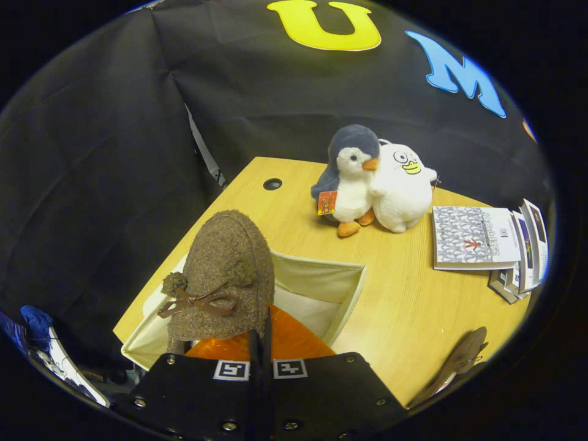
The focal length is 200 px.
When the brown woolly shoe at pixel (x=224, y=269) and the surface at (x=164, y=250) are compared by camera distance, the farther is the surface at (x=164, y=250).
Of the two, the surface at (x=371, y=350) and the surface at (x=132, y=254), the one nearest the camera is the surface at (x=371, y=350).
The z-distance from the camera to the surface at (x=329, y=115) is 561 millimeters.
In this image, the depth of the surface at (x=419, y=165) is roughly 336 millimeters.
